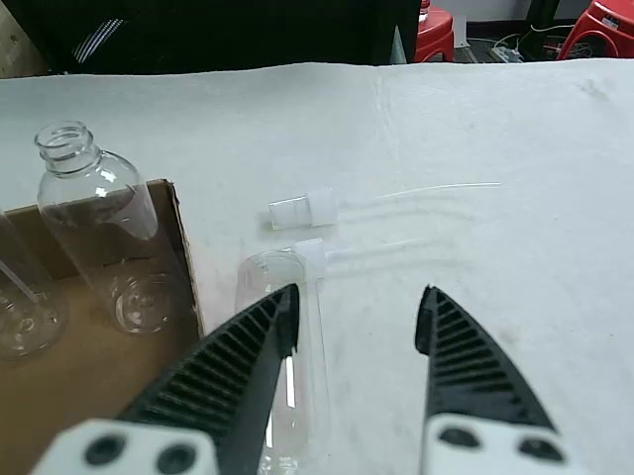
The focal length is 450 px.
Find out if the spot at 476,301 is farther than 20 inches from the camera
(Y/N)
Answer: N
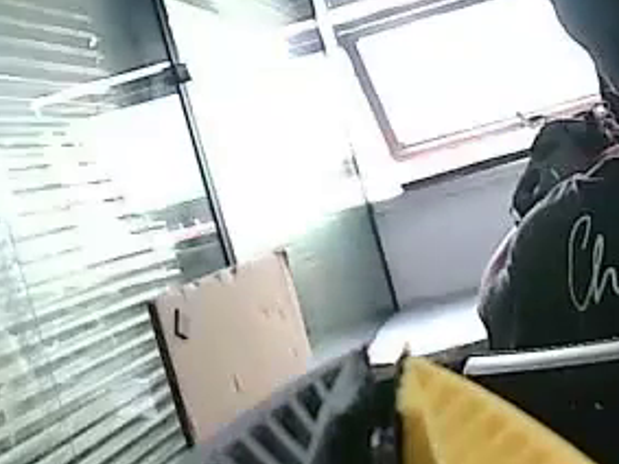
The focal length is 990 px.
Find out if the spot at 88,298 is farther than 22 inches from the camera
(Y/N)
Answer: Y
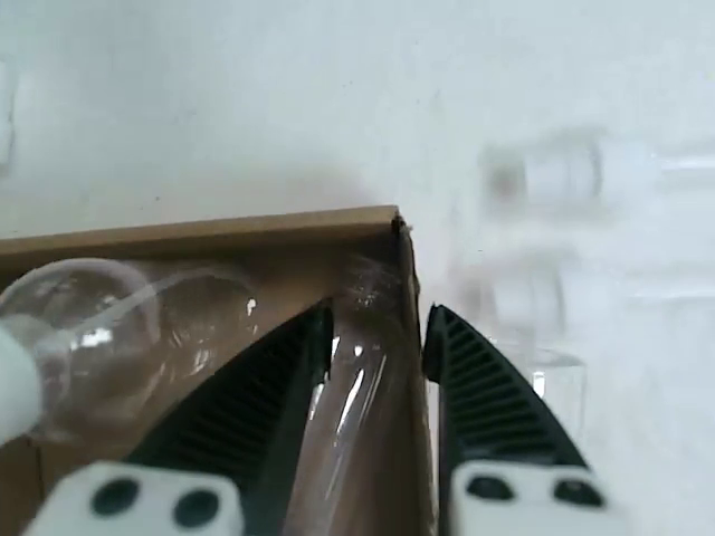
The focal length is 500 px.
Find out if the spot at 432,251 is farther than 3 inches from the camera
(Y/N)
Answer: Y
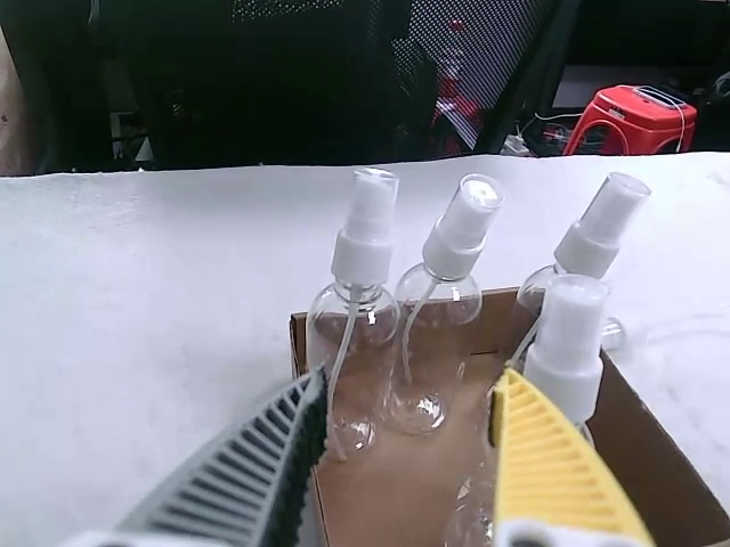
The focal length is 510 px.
Find out if the spot at 9,195 is farther than 9 inches from the camera
(Y/N)
Answer: Y
